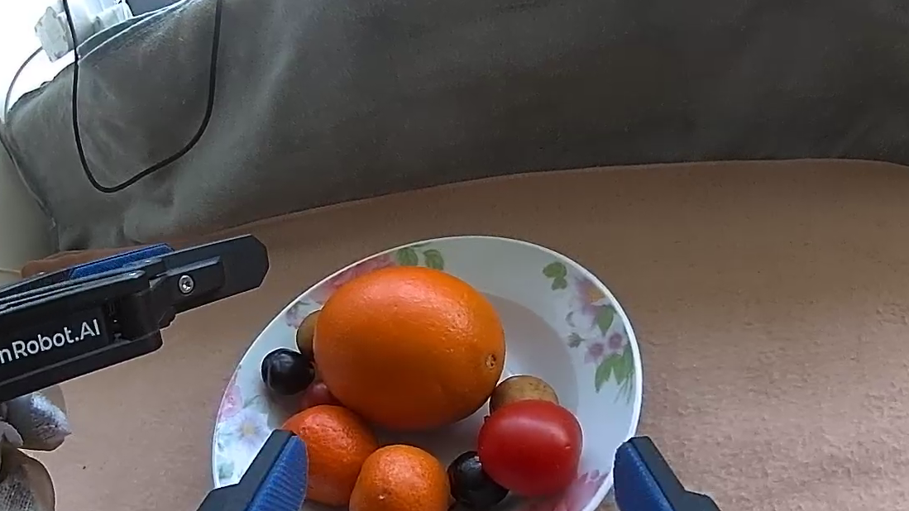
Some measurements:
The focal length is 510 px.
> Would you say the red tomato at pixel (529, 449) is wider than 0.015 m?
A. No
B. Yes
B
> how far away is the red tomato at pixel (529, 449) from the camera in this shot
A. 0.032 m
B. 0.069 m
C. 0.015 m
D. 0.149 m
D
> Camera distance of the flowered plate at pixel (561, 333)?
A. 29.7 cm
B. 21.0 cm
B
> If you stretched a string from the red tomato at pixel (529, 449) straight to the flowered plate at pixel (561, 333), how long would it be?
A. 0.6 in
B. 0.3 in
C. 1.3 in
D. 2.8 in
D
